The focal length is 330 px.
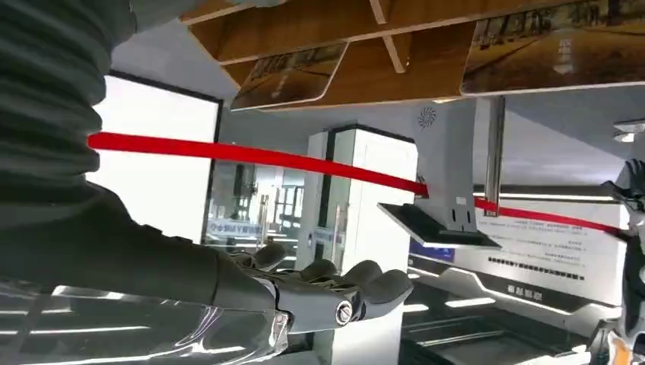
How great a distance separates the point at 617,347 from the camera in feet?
5.10
